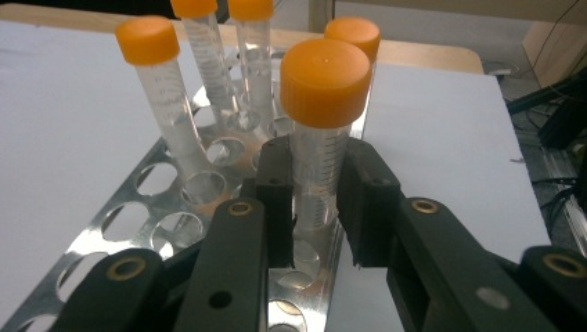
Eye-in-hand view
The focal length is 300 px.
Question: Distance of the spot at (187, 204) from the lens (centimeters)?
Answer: About 12.6 cm

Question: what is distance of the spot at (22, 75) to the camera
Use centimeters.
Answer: About 33.9 cm

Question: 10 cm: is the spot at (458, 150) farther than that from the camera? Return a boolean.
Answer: True

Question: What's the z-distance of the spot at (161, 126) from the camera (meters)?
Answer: About 0.136 m

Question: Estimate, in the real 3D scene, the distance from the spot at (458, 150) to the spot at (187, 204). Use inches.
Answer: About 8.7 in

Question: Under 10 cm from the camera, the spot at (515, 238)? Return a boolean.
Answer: False

